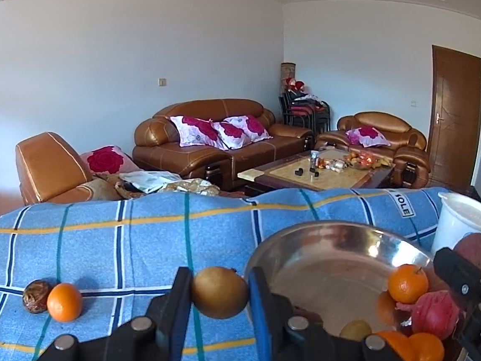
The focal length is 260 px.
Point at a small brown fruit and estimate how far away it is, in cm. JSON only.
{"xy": [219, 291], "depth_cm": 10.5}
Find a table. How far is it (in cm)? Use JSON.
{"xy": [144, 235], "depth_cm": 27.4}
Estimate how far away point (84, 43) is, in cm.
177.9
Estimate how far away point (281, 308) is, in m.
0.089
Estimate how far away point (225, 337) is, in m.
0.201
